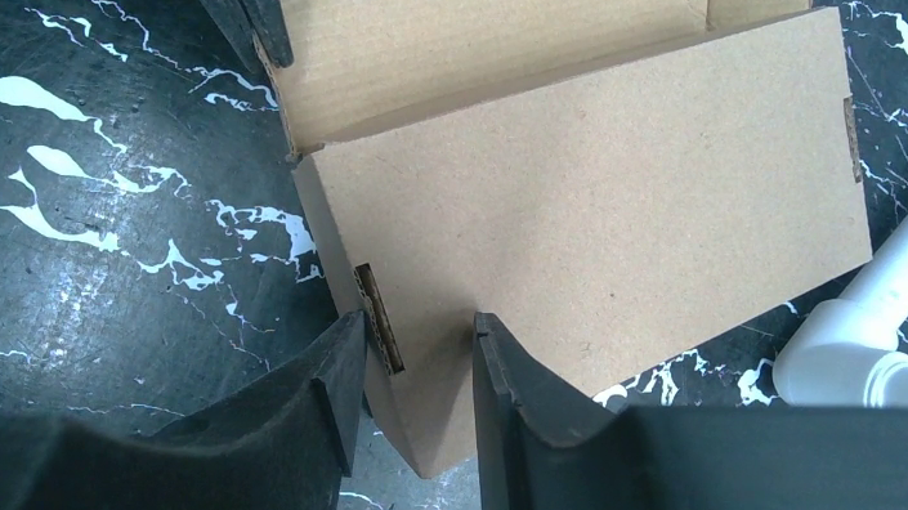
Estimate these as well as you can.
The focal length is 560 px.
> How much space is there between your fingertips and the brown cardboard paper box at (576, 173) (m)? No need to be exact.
About 0.06 m.
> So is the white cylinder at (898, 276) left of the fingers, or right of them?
Right, I think.
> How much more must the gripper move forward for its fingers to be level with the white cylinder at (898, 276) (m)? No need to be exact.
0.07 m in the pointing direction.
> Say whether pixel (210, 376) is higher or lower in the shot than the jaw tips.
Pixel (210, 376) is lower in the shot.
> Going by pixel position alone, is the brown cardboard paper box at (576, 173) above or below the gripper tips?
The brown cardboard paper box at (576, 173) appears above the gripper tips in the image.
